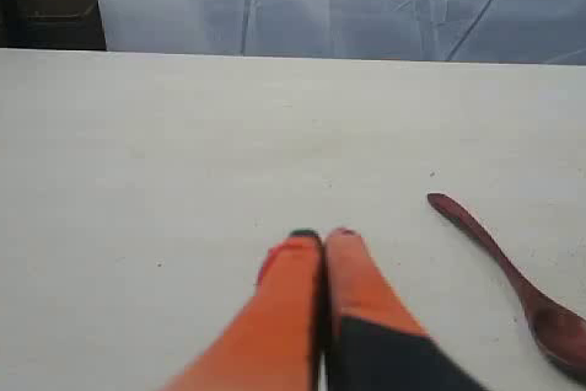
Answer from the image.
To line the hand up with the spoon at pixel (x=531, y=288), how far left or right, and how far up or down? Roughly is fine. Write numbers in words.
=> Thirteen centimetres to the right, sixteen centimetres down
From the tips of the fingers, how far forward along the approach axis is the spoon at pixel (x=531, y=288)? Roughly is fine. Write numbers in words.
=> Twenty-one centimetres
